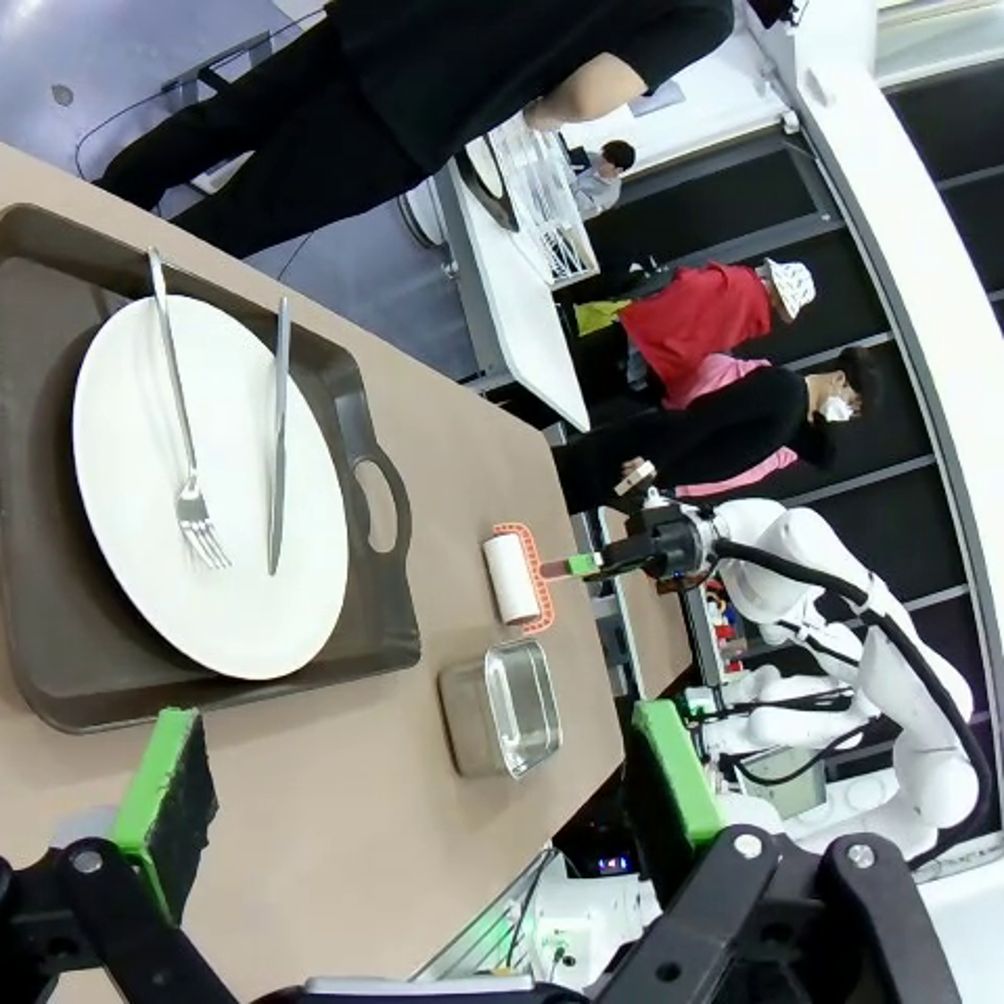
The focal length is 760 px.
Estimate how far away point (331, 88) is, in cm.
104.2
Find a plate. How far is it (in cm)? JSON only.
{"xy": [139, 503], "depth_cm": 41.2}
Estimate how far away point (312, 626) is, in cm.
51.4
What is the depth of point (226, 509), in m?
0.483
